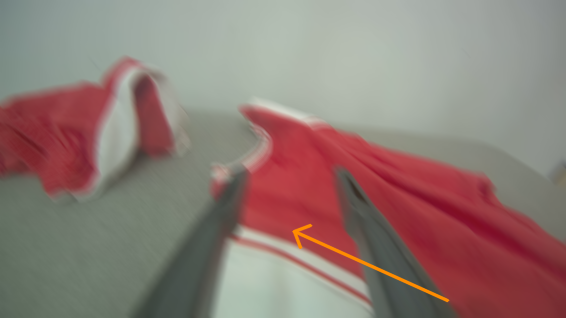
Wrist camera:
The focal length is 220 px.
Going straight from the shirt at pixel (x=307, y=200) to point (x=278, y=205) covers three centimetres.
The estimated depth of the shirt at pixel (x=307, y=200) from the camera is twenty-two centimetres.
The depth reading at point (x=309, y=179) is twenty-five centimetres.
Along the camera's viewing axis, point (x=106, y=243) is seventeen centimetres out.
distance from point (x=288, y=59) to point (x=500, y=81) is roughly seventy centimetres
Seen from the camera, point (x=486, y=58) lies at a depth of sixty-two centimetres.
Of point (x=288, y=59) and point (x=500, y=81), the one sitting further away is point (x=500, y=81).
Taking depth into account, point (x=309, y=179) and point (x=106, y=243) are nineteen centimetres apart.
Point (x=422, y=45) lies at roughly fifty-seven centimetres from the camera.
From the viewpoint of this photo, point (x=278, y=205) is twenty-one centimetres away.
